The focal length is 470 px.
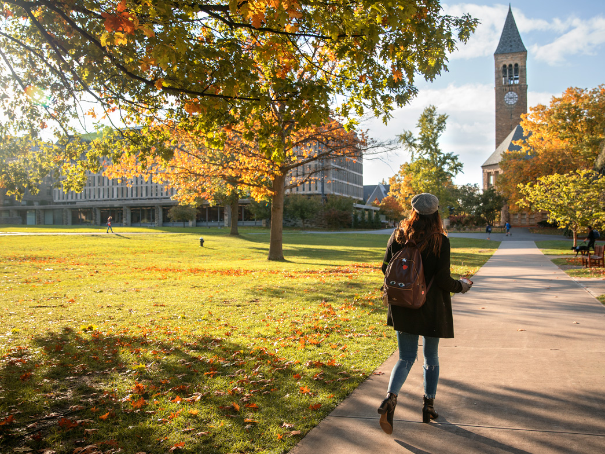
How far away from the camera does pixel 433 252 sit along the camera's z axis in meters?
3.69

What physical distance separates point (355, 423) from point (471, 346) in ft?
9.40

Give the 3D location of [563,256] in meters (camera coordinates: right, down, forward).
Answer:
(12.73, 1.43, 22.49)

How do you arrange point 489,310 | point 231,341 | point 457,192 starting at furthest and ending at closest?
point 457,192 → point 489,310 → point 231,341

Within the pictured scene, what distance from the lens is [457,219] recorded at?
213 feet

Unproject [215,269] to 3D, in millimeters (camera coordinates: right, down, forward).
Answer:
(-3187, 1568, 17496)

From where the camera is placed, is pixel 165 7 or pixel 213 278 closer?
pixel 165 7

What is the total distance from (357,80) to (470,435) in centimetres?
736

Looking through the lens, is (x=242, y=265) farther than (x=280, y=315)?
Yes

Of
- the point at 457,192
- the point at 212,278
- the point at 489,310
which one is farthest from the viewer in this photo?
the point at 457,192

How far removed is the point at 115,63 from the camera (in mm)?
6994

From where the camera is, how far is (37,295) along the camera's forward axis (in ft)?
35.1

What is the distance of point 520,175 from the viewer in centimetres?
4617

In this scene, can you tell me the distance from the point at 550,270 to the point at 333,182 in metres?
64.1

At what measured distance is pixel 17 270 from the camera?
1574 centimetres

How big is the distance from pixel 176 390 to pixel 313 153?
16.1 m

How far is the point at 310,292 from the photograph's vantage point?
37.3ft

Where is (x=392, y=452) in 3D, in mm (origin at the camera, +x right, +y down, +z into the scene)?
(635, 1593, 3292)

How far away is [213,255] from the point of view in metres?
24.6

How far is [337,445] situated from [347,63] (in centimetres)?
752

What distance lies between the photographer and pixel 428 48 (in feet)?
29.8

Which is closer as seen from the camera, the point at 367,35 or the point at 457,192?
the point at 367,35

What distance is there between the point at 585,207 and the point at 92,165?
20.9m
